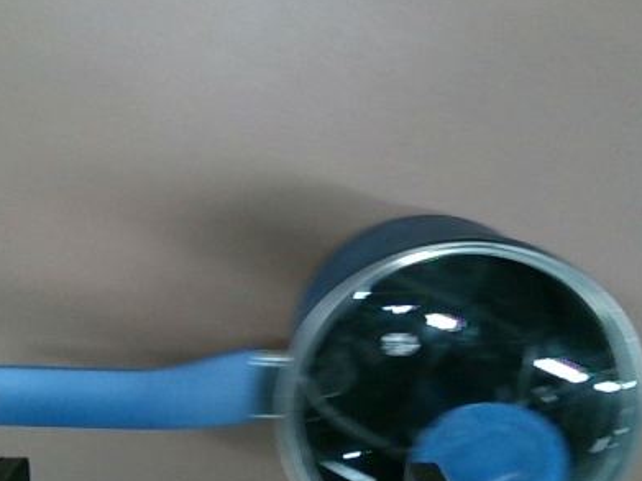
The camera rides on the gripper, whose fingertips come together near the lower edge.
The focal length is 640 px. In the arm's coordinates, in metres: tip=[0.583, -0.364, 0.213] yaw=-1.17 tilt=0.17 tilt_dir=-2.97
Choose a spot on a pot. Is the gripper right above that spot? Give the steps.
Pot: pixel (394, 251)
Spot straight below the gripper: (256, 243)
Error right in the picture ≈ 0.069 m
Error up in the picture ≈ 0.016 m
Picture right, in the arm's axes = (cos(yaw), sin(yaw)) = (cos(-1.17), sin(-1.17)) = (0.390, -0.921)
Picture up, in the arm's axes = (-sin(yaw), cos(yaw)) = (0.921, 0.390)
Move = error right × picture right + error up × picture up = 0.069 × (0.390, -0.921) + 0.016 × (0.921, 0.390) = (0.042, -0.057) m
Goal = tip + move = (0.583, -0.364) + (0.042, -0.057) = (0.625, -0.421) m
Distance to move = √(0.042² + (-0.057)²) = 0.071 m
Lined up (within 0.02 m)? 0.071 ≥ 0.02, so no
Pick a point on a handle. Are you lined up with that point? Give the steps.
Handle: pixel (107, 394)
Spot straight below the gripper: (256, 243)
Error right in the picture ≈ -0.066 m
Error up in the picture ≈ -0.046 m
Picture right, in the arm's axes = (cos(yaw), sin(yaw)) = (cos(-1.17), sin(-1.17)) = (0.390, -0.921)
Picture up, in the arm's axes = (-sin(yaw), cos(yaw)) = (0.921, 0.390)
Move = error right × picture right + error up × picture up = -0.066 × (0.390, -0.921) + (-0.046) × (0.921, 0.390) = (-0.068, 0.043) m
Goal = tip + move = (0.583, -0.364) + (-0.068, 0.043) = (0.515, -0.321) m
Distance to move = √((-0.068)² + 0.043²) = 0.080 m
Lined up (within 0.02 m)? 0.080 ≥ 0.02, so no
